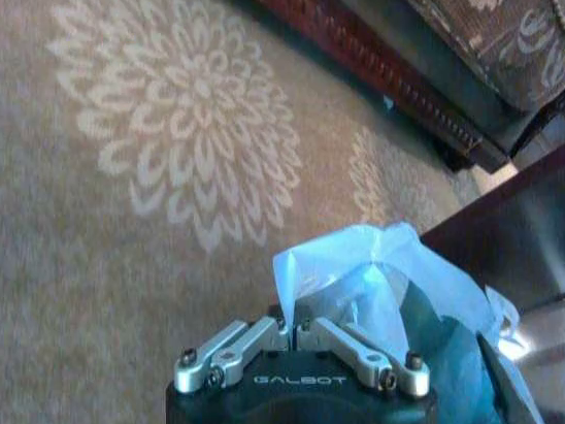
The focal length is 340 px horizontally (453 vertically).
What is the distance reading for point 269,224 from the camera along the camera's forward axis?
0.565 meters

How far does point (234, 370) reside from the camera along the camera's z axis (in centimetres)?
12.6

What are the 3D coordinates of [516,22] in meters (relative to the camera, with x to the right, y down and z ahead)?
(0.495, -0.302, 0.716)

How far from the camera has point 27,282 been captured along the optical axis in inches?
12.48

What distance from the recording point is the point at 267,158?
2.046 ft

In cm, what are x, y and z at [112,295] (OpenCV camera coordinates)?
(-18.6, 6.9, 36.4)

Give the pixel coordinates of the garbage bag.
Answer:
(392, 291)

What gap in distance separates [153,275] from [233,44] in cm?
42.7

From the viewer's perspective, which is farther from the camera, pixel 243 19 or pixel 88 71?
pixel 243 19

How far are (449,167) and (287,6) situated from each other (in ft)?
3.073

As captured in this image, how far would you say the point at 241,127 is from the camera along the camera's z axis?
1.997ft

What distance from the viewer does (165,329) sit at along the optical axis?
0.390 m

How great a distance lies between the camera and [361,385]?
12.4 centimetres

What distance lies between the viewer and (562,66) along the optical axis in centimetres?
86.5

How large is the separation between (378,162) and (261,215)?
48.2cm

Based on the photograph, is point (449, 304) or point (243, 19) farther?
point (243, 19)

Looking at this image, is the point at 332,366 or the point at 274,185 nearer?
the point at 332,366

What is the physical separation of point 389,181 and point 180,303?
0.680 meters
